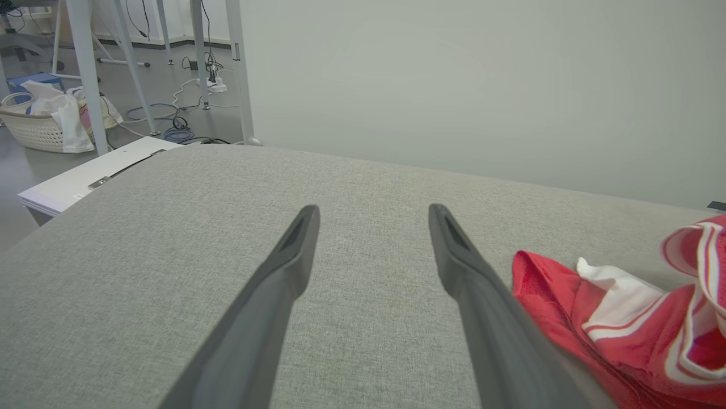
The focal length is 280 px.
farther one between pixel (538, 221) and pixel (133, 246) ... Pixel (538, 221).
farther one between pixel (593, 203) and pixel (122, 165) ... Pixel (122, 165).
farther one between pixel (587, 258) and pixel (89, 165) ... Pixel (89, 165).
